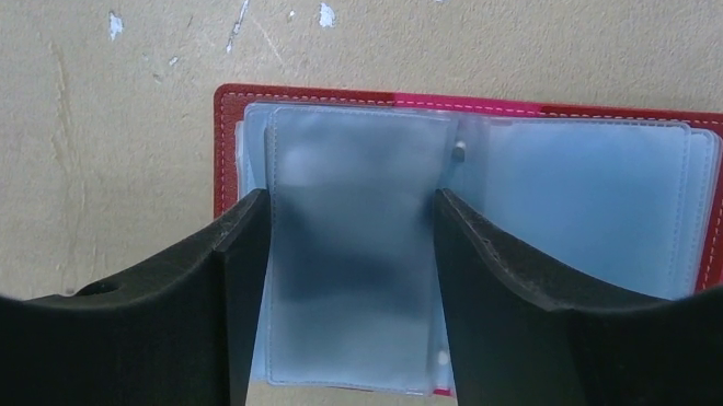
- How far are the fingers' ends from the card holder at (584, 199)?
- 7.2 centimeters, roughly.
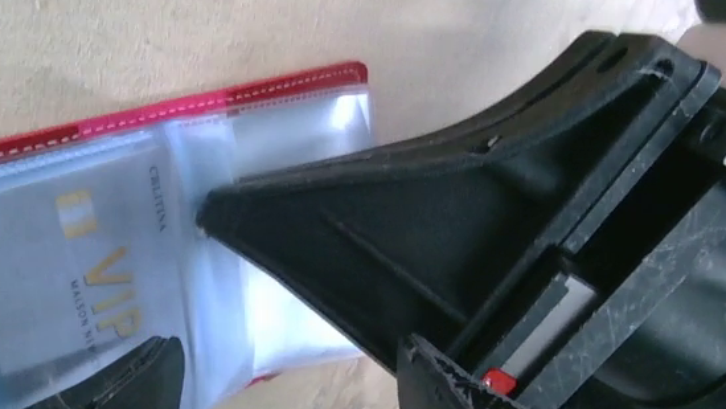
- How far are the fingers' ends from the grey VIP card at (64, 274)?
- 6.0 centimeters, roughly.
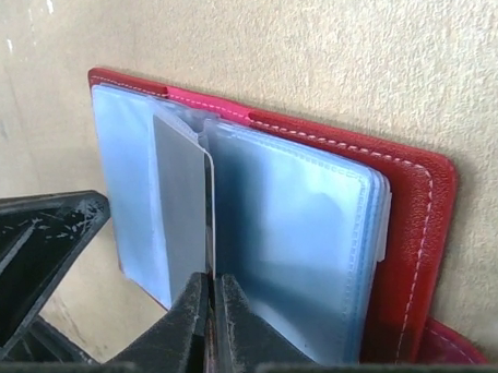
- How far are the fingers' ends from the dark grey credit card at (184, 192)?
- 3.1 centimeters, roughly.
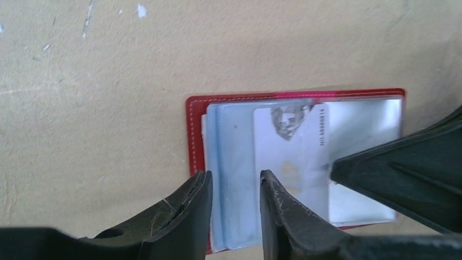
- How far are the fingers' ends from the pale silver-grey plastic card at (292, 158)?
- 6.6 centimeters, roughly.
